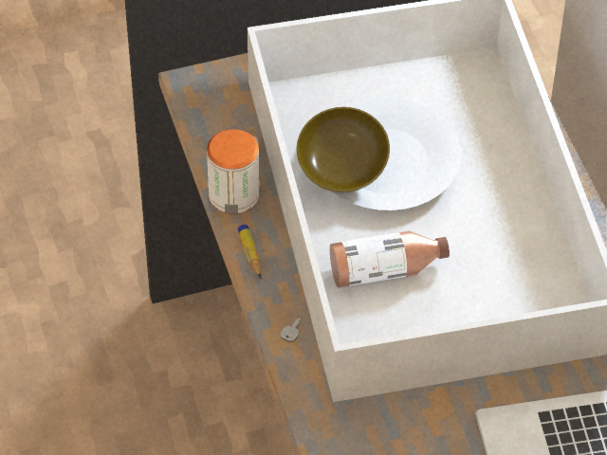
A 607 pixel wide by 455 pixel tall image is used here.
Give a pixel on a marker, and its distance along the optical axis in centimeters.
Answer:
(249, 248), 301.5 centimeters

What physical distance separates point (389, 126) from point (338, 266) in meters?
0.318

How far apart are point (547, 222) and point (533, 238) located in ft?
0.123

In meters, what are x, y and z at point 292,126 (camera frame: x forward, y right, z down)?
(3.176, -0.016, -0.152)

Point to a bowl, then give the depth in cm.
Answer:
(342, 149), 310.4 cm

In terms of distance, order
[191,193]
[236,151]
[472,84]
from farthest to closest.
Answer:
[191,193] → [472,84] → [236,151]

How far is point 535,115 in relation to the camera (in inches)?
122.55

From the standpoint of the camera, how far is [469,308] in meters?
2.968

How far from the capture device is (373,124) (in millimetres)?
3090

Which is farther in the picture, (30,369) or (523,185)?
(30,369)

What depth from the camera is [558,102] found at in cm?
358.6

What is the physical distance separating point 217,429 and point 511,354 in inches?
40.46

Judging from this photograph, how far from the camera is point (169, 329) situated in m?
3.920

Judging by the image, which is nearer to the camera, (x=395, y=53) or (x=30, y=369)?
(x=395, y=53)

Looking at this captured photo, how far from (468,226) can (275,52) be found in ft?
1.322

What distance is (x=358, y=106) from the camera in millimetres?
3175

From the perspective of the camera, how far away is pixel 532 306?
9.747ft

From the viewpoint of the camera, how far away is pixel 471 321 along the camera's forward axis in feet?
9.691

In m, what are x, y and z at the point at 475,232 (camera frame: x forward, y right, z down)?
(3.052, 0.249, 0.008)
